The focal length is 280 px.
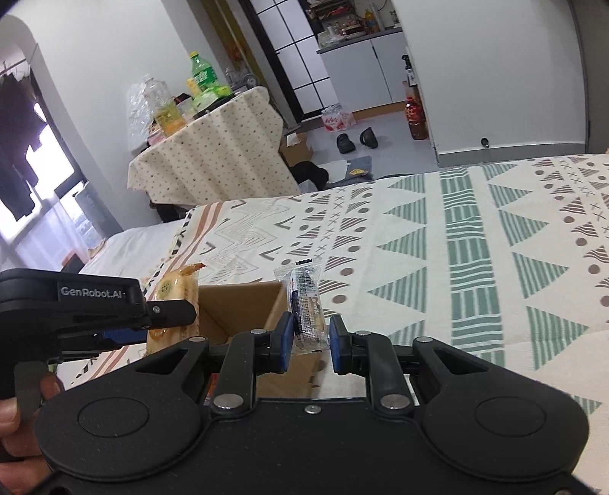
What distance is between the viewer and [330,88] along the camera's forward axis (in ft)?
9.022

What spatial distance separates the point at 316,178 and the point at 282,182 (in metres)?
0.743

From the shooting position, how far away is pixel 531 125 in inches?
39.65

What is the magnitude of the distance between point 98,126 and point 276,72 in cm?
220.4

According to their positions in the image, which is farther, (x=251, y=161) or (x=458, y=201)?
(x=251, y=161)

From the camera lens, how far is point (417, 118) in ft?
5.109

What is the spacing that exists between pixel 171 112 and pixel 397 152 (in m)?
1.339

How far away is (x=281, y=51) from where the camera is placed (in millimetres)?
2578

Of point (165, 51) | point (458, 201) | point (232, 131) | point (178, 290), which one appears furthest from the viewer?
point (165, 51)

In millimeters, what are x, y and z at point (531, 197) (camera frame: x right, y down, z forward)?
(326, -78, 324)

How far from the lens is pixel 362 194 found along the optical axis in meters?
0.510

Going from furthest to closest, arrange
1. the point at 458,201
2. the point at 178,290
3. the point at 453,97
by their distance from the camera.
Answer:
the point at 453,97 → the point at 458,201 → the point at 178,290

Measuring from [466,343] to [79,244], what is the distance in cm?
290.5

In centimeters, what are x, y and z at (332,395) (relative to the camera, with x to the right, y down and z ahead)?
(1.9, 13.9, 24.8)

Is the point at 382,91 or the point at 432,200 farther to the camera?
the point at 382,91

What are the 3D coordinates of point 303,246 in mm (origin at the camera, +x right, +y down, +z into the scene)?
(-15, -7, 478)

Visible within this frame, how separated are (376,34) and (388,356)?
2.603 m

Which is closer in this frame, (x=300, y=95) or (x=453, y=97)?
(x=453, y=97)

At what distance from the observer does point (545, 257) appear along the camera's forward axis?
251 millimetres

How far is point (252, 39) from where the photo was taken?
249.9cm

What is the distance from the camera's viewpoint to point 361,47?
1.956 meters

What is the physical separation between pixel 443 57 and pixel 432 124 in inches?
15.40

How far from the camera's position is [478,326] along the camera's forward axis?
240mm
